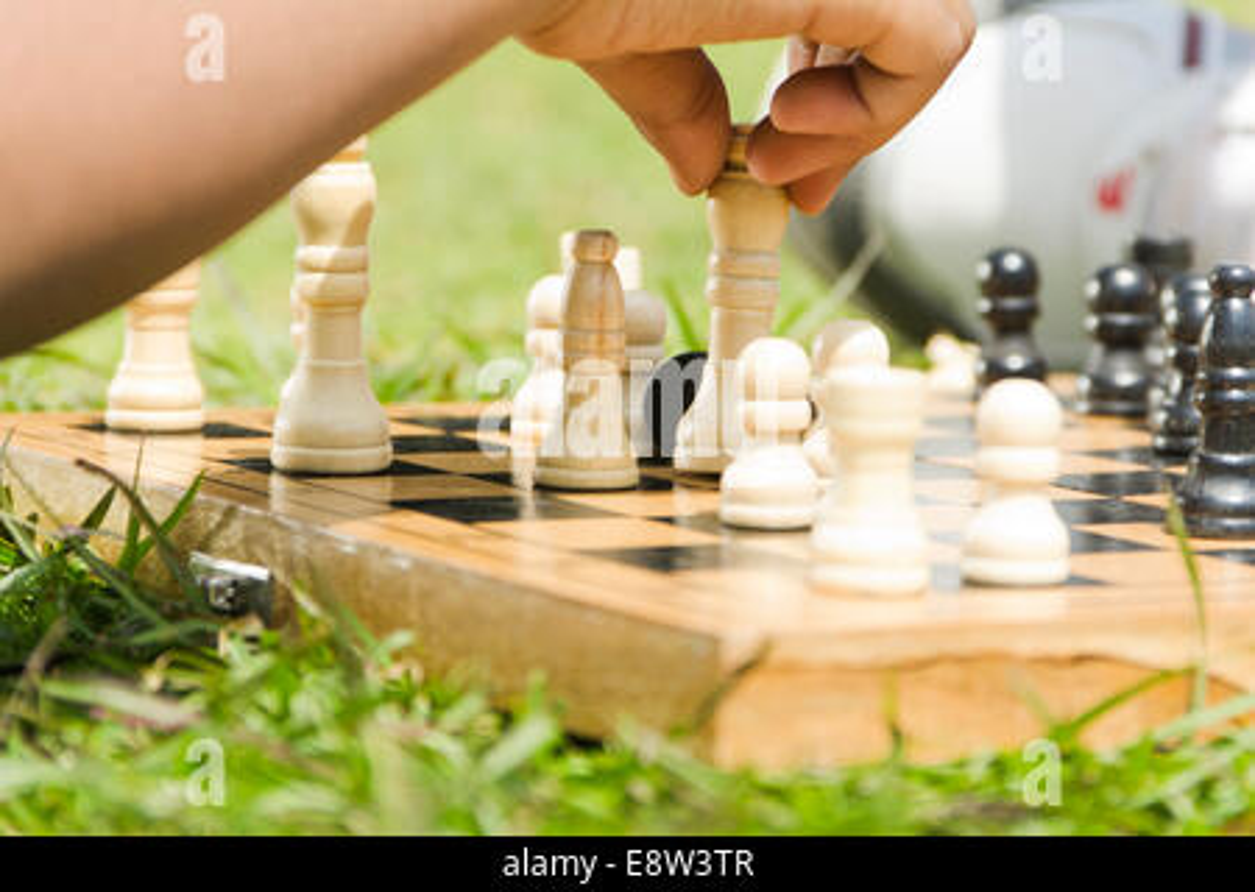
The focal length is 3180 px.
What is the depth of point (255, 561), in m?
0.706
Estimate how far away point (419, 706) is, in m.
0.637
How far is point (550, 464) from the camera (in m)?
0.743
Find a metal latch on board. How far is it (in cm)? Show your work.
Pixel: (235, 586)
Endpoints: (191, 564), (271, 606)
Apparent size = √((271 − 191)² + (606 − 564)²) = 90 px
Physical size ≈ 2.0 cm
Depth = focal length × physical size ÷ apparent size = 3180 × 2.0 ÷ 90 = 70.7 cm
